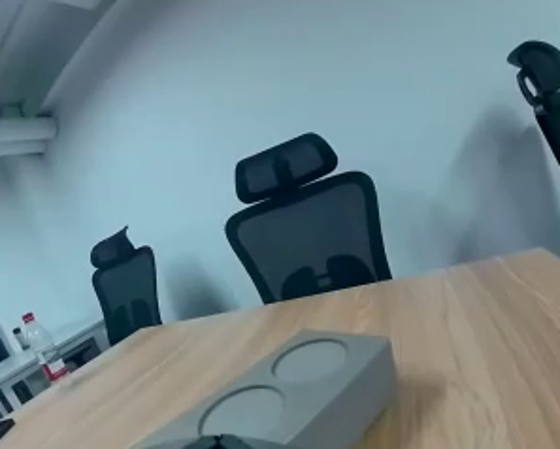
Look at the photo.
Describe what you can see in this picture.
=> A tilted view across a wooden table shows a grey block with two round recesses, black mesh office chairs behind it, and a bottle off to the left against a pale wall.
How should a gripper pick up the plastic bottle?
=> Gently around its body, without crushing it.
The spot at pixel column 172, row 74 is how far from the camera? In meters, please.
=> 1.61 m.
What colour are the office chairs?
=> The office chairs are black.
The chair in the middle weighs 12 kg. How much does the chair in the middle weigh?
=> The chair in the middle weighs 12 kg.
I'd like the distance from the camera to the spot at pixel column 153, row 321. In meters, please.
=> 1.30 m.
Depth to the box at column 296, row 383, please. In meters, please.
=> 0.23 m.
